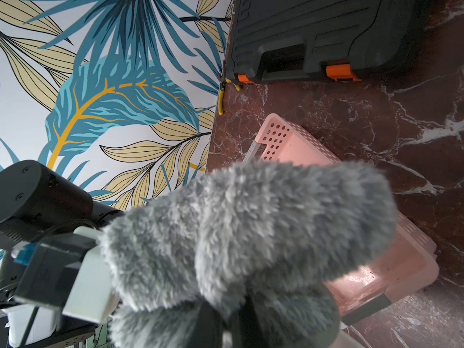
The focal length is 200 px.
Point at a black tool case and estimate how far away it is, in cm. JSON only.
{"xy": [294, 40], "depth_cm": 33.4}
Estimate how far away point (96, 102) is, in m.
0.552
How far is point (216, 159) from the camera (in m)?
0.675
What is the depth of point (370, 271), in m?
0.303
